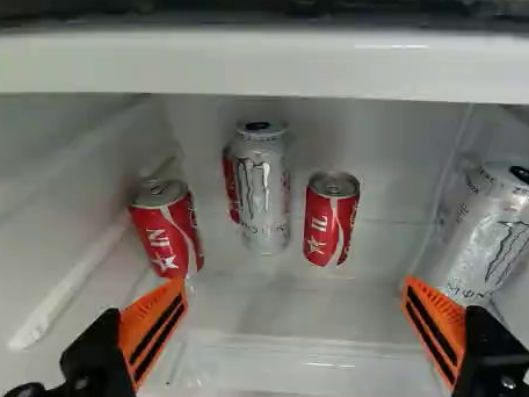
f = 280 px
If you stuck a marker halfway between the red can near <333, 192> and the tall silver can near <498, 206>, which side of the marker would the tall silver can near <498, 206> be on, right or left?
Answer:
Right
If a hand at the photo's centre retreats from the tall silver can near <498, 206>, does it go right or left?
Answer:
Left
